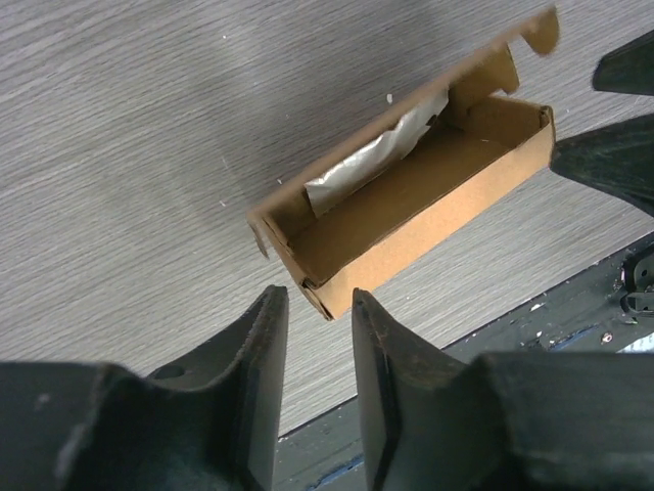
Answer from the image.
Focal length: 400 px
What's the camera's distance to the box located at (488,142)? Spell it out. two hundred one millimetres
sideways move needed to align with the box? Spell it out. right eighty-five millimetres
